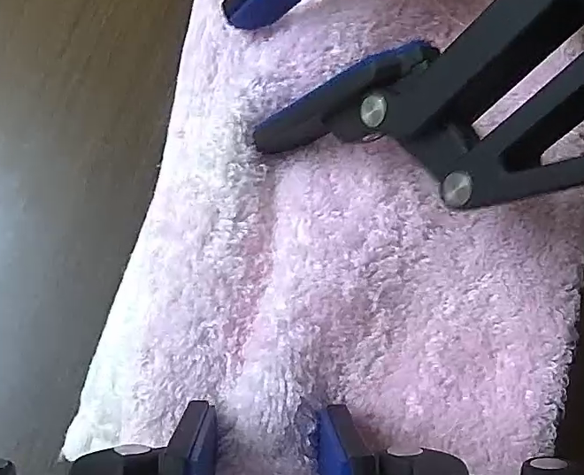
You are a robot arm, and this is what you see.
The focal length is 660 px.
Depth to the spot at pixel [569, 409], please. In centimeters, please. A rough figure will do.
~16 cm.
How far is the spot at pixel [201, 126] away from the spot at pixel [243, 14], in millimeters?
~32 mm.
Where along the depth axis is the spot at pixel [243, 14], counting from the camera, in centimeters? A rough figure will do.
~16 cm.
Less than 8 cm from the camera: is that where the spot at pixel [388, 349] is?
No.
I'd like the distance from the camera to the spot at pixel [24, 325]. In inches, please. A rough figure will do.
~7 in.
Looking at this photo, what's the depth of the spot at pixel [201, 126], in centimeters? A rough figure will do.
~17 cm.
